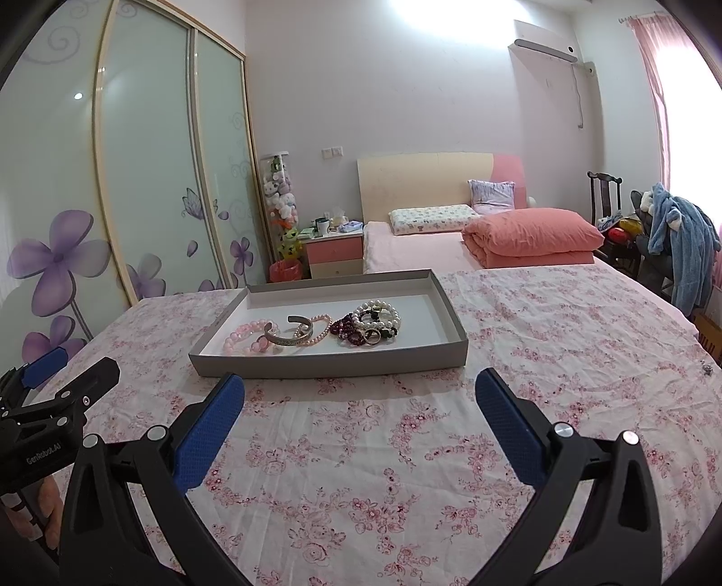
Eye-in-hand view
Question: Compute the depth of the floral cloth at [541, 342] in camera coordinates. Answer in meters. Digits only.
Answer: 0.29

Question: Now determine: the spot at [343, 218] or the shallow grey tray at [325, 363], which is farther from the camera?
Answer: spot at [343, 218]

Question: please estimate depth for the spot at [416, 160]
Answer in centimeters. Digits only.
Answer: 207

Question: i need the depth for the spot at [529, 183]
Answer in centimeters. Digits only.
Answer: 212

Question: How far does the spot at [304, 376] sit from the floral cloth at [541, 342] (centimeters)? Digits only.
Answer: 28

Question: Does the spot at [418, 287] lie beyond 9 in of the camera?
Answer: Yes.

